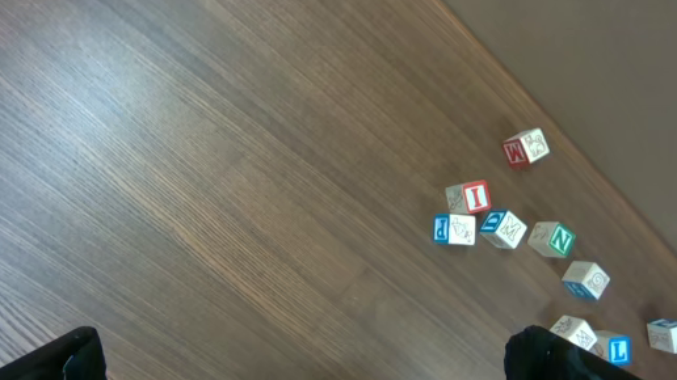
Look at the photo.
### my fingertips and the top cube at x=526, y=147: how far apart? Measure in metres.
0.441 m

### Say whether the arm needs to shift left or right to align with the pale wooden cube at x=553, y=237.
right

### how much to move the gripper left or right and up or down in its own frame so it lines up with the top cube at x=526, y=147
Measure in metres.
right 0.231 m / down 0.080 m

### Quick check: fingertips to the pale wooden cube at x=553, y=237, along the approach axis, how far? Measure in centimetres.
32.5 cm

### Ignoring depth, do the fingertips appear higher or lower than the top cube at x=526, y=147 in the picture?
lower

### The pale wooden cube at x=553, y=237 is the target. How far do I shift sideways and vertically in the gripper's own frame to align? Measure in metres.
right 0.261 m / down 0.169 m

